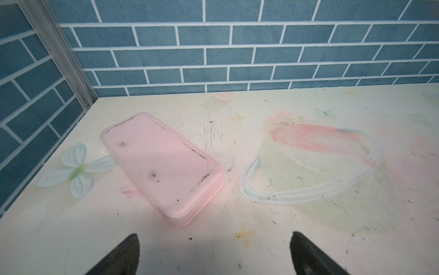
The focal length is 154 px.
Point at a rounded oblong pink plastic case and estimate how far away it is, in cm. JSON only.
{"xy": [161, 164], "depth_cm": 20.5}
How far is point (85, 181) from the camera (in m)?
0.224
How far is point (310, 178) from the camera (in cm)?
22.7
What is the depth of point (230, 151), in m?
0.263
